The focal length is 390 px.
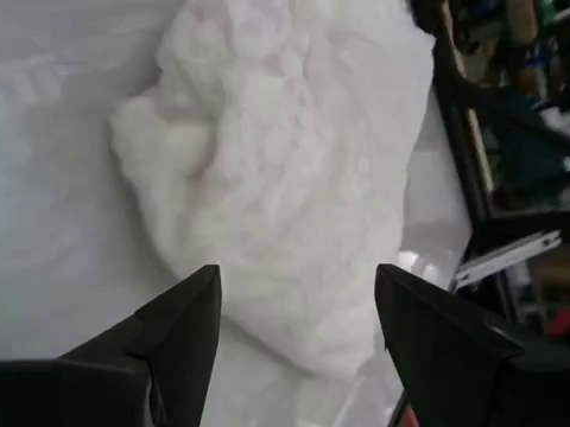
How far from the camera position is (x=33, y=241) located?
152 millimetres

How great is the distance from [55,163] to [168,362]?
136 millimetres

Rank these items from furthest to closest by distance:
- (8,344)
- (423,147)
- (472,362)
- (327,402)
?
1. (423,147)
2. (327,402)
3. (8,344)
4. (472,362)

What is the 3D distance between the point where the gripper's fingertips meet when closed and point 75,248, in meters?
0.11

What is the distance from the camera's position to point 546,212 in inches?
21.82

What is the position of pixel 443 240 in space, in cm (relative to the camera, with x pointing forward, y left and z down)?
(52.6, -21.1, 3.6)

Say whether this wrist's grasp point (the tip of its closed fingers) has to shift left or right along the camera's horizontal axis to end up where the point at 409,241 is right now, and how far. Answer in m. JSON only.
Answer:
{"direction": "right", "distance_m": 0.135}

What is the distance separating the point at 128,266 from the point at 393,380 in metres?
0.30

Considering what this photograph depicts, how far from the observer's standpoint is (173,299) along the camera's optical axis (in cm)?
8.1

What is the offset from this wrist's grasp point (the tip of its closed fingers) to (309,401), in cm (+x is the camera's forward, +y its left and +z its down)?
(16.8, -1.4, 11.6)

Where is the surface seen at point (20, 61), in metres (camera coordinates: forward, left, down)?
(0.155, 0.112, -0.065)

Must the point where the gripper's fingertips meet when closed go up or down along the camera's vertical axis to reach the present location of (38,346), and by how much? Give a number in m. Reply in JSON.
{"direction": "down", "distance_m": 0.034}

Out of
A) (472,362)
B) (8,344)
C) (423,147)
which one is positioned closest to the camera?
(472,362)

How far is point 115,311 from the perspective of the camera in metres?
0.17

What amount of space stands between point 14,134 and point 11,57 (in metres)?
0.03

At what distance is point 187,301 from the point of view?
0.08m

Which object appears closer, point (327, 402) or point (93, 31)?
point (93, 31)

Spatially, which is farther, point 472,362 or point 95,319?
point 95,319

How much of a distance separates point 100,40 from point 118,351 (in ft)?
0.58

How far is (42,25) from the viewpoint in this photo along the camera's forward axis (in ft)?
0.54

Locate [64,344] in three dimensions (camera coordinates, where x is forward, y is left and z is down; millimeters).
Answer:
(157, 94, 56)

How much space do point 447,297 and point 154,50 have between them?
0.20 m

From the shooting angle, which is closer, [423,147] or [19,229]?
[19,229]

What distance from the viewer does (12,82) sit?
5.99 inches

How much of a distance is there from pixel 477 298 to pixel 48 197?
0.64 m

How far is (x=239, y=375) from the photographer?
0.23 metres

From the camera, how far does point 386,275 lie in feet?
0.33
